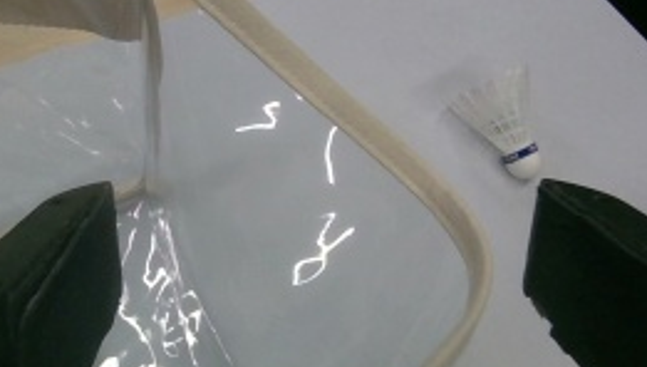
### From the viewpoint of this shot, is the spot at pixel (x=149, y=303) under 15 cm away? Yes or no?
No

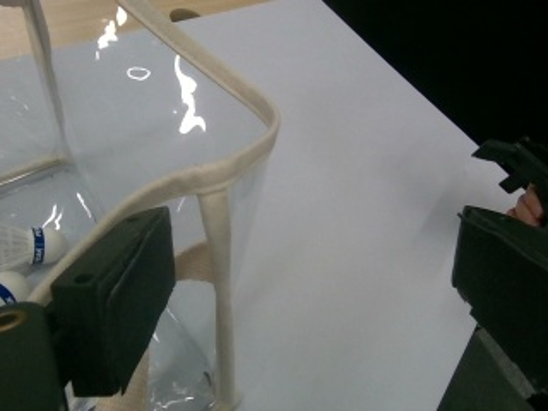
### From the viewpoint of this shot, is the spot at pixel (x=329, y=141) under 20 cm away? Yes or no?
No

